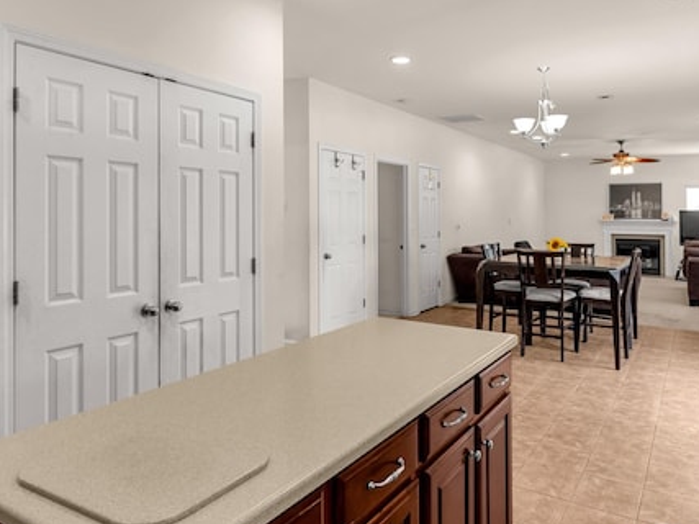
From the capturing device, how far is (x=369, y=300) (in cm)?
642

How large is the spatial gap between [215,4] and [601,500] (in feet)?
10.3

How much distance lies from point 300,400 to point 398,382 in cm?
28

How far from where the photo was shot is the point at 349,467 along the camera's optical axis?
1142mm

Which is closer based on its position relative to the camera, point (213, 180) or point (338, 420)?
point (338, 420)

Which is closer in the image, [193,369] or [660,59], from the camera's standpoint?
[193,369]

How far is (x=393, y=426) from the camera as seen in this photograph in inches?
49.8

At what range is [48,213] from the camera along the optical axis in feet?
7.14

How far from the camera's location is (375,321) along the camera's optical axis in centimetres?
237

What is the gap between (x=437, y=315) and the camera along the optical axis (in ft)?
23.4

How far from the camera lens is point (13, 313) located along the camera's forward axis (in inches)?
81.7

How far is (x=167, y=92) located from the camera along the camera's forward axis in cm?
260

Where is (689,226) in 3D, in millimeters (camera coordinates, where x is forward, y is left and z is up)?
(11618, -7427, 772)

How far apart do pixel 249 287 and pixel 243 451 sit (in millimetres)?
2021

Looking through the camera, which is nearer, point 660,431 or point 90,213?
point 90,213

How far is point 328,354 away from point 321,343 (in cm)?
17

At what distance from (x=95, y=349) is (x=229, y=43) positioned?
1709 millimetres

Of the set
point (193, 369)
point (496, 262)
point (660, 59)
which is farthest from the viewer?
point (496, 262)

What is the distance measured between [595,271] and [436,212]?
2.90m

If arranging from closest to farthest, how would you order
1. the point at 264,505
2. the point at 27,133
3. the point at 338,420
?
1. the point at 264,505
2. the point at 338,420
3. the point at 27,133

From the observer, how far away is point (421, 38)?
4006 mm

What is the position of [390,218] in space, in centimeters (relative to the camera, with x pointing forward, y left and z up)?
(702, -54, 57)

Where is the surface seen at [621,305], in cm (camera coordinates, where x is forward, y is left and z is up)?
(483, -244, -39)
